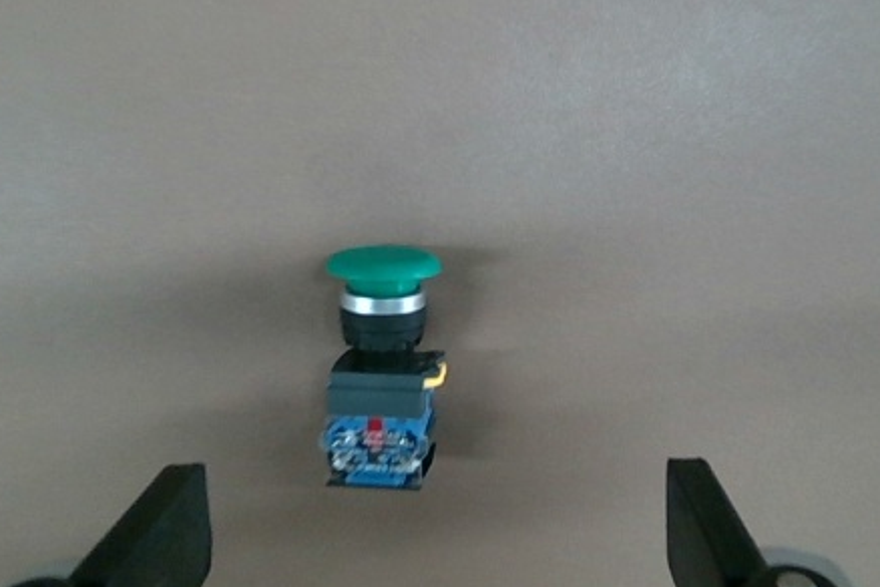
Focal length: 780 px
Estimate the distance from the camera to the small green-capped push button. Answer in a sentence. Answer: It's 25.8 cm away.
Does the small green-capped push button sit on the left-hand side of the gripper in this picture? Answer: Yes.
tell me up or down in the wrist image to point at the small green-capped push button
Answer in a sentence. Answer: The answer is up.
